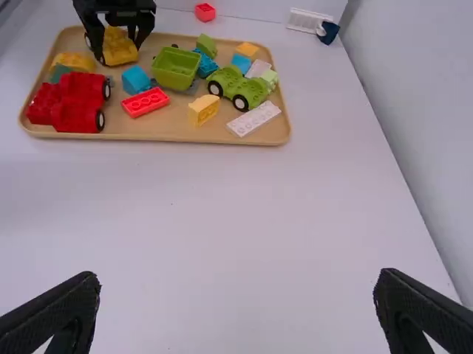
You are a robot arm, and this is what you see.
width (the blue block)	0.038 meters
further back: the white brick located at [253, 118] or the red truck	The white brick
